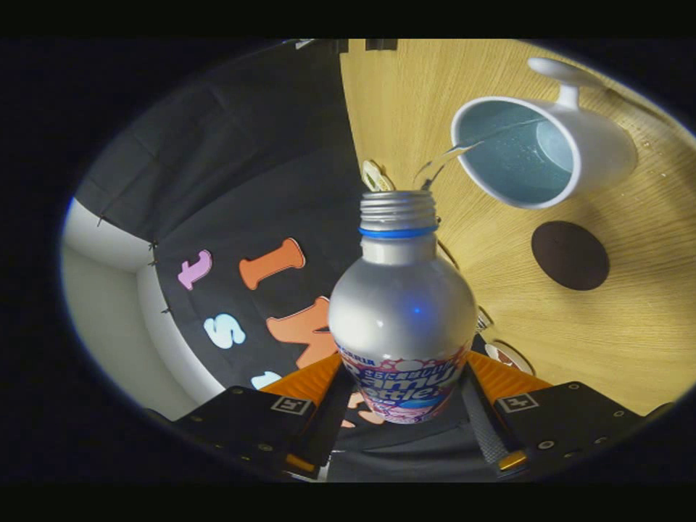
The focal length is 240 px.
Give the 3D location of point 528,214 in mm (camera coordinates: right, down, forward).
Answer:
(147, -48, 153)

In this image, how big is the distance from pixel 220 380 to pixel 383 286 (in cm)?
93.0

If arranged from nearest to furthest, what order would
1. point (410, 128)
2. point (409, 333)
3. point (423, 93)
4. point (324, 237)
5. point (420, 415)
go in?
point (409, 333) → point (420, 415) → point (423, 93) → point (410, 128) → point (324, 237)

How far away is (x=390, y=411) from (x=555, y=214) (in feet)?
0.625

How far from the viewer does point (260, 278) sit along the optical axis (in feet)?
2.218

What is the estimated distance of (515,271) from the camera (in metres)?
0.213

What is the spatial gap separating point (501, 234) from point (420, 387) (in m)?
0.199

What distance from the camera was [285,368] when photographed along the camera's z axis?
2.168 feet

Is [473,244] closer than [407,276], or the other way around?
[407,276]

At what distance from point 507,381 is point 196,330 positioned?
0.917m

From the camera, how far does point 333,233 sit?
67.2 cm

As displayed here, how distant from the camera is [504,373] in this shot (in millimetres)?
84

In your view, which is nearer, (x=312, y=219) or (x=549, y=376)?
(x=549, y=376)

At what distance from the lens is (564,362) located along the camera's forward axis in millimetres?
175

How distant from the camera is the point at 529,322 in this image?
0.229 metres

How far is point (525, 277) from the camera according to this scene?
0.652 feet

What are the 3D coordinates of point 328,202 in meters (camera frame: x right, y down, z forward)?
(-0.060, -0.193, 0.672)

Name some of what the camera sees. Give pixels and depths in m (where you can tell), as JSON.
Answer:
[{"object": "thin clear stream", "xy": [457, 151]}, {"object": "cup", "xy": [544, 148]}, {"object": "coaster", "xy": [570, 255], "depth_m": 0.124}, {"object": "table", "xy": [652, 326]}]
